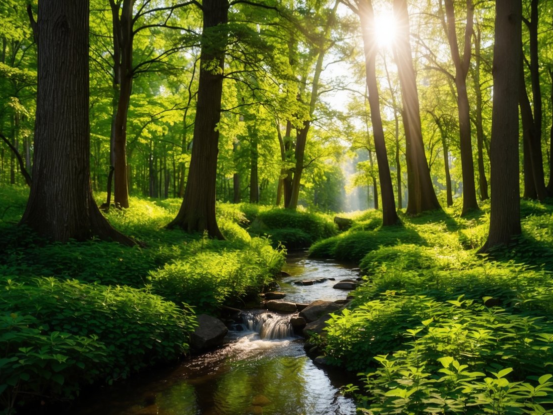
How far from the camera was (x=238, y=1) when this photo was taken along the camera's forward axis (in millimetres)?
12903

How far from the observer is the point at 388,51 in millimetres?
20782

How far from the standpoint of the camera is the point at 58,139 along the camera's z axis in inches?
320

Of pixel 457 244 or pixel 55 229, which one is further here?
pixel 457 244

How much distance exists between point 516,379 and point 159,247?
7.90m

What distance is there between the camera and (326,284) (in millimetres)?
11199

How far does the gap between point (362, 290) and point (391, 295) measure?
1.04 meters

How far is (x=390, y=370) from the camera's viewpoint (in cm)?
372

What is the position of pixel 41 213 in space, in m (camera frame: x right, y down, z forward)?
(-5.05, 0.13, 8.14)

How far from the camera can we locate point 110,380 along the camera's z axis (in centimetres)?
505

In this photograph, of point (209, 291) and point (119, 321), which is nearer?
point (119, 321)

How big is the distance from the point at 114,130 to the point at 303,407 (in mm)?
15649

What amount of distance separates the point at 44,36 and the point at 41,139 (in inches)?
87.4

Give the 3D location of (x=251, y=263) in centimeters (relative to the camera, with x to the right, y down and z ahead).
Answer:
(-67, 150, 1026)

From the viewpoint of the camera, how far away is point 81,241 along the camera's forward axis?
327 inches

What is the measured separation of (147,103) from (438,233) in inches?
719

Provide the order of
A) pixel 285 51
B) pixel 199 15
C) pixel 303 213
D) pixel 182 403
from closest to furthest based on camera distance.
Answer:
1. pixel 182 403
2. pixel 285 51
3. pixel 199 15
4. pixel 303 213

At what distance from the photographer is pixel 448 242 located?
463 inches

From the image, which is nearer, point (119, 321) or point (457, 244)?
point (119, 321)

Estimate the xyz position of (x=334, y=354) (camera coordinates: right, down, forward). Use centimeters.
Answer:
(89, 225, 582)

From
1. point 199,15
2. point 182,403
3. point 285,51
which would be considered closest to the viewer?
point 182,403

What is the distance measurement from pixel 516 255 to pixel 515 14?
532 cm

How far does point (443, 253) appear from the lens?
10.4 m
